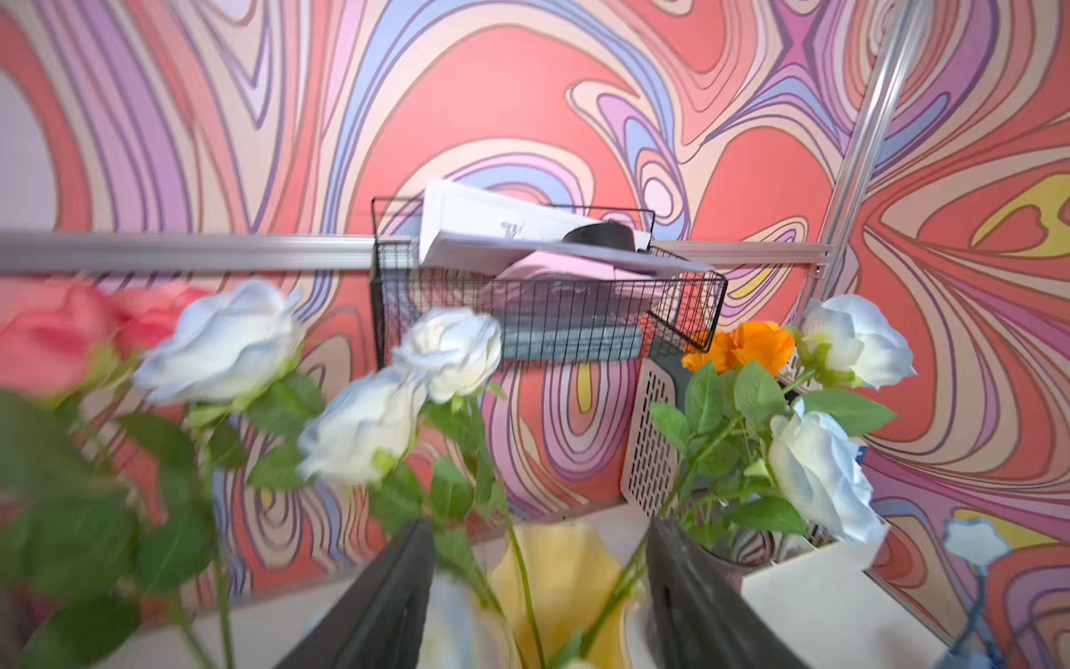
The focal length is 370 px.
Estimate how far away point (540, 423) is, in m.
0.632
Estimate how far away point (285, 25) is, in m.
0.361
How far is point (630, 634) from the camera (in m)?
0.295
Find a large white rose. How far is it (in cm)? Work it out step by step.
Location: (822, 481)
Edge pixels: (795, 506), (857, 452)
Size in pixels = √((857 − 795)² + (506 − 452)²) = 82 px
True size ≈ 5.3 cm
Depth = focal length × true size / size in pixels = 370 × 5.3 / 82 = 23.9 cm
